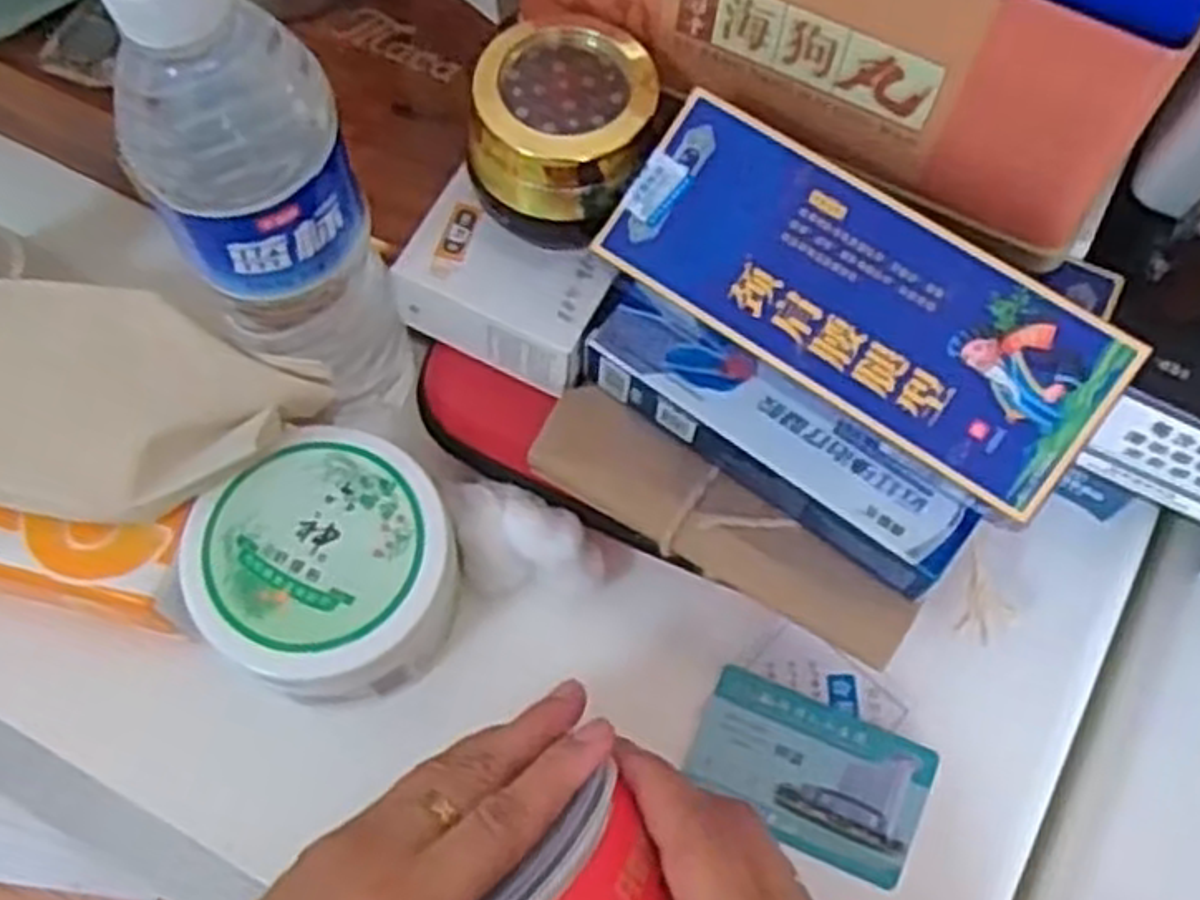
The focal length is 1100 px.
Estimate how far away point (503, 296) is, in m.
0.385
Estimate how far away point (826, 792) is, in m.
0.407
